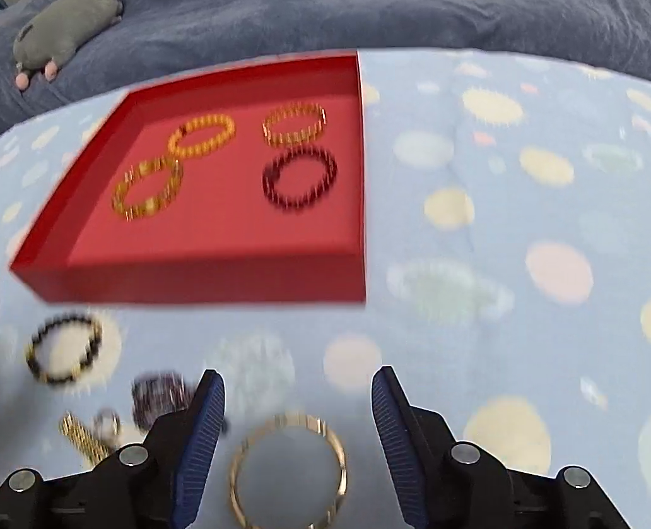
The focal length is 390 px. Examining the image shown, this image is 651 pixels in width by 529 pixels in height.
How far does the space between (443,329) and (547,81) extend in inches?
13.80

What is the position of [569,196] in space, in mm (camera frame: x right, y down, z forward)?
(182, -52, 247)

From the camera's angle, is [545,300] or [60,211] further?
[60,211]

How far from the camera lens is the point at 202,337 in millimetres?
212

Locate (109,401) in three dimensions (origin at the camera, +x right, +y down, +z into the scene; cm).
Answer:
(-12.4, 7.8, 19.2)

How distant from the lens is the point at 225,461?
0.167m

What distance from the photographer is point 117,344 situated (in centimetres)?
21.5

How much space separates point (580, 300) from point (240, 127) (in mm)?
311

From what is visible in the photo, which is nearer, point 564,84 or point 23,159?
point 564,84

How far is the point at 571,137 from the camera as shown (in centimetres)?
29.1

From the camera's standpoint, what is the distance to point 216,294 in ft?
0.697

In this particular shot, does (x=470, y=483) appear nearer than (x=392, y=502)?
Yes

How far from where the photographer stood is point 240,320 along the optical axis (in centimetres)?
21.6

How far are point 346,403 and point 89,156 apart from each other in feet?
0.969

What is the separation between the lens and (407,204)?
258mm

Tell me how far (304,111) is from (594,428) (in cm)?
33.3

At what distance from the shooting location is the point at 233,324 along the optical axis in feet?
0.705

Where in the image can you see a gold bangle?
(289,478)
